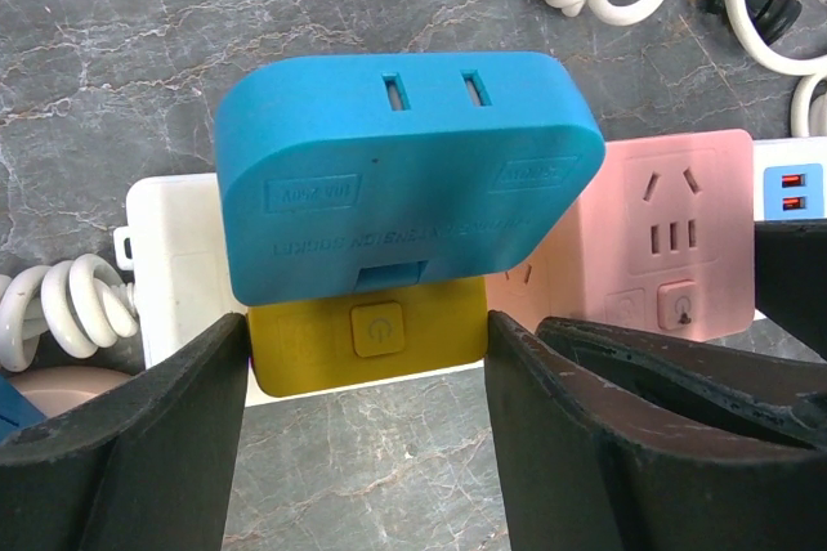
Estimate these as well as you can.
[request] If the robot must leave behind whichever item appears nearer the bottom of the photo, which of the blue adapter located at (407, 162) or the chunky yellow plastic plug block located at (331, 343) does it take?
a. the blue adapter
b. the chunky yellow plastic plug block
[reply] a
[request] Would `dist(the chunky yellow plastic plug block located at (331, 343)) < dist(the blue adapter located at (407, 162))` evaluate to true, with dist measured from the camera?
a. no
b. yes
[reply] a
